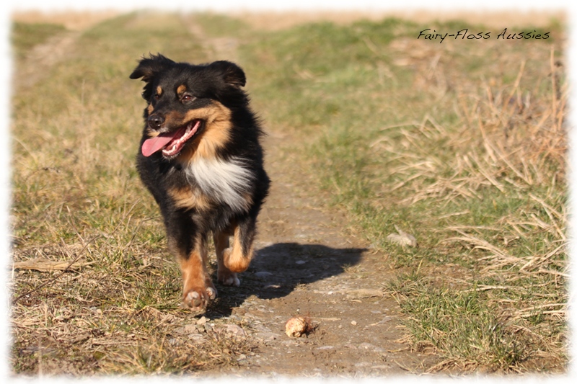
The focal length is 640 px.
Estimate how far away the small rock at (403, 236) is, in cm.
508.2
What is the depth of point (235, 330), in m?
3.557
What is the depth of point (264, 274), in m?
4.691
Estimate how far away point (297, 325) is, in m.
3.611
